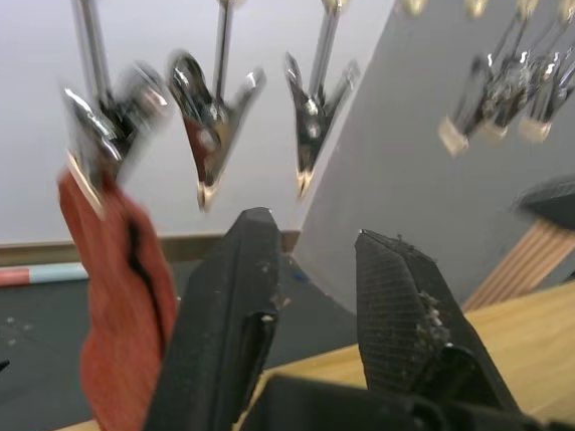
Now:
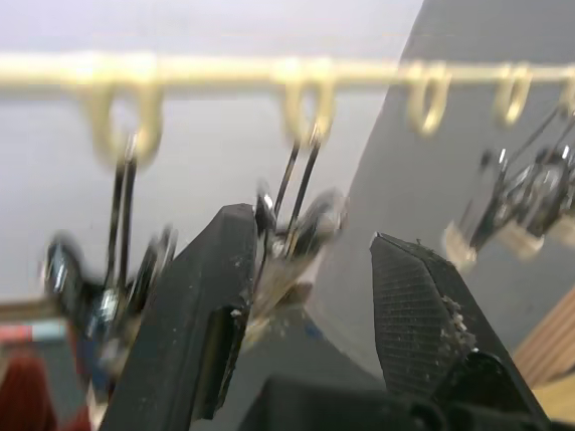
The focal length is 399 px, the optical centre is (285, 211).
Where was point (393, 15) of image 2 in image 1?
out of view
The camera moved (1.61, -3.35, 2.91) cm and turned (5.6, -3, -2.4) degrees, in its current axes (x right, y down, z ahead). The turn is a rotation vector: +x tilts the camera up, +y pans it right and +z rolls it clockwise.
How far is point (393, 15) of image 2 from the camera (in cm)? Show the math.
In image 1: out of view, so can't triangulate
Depth by eye ≈ 87.0 cm
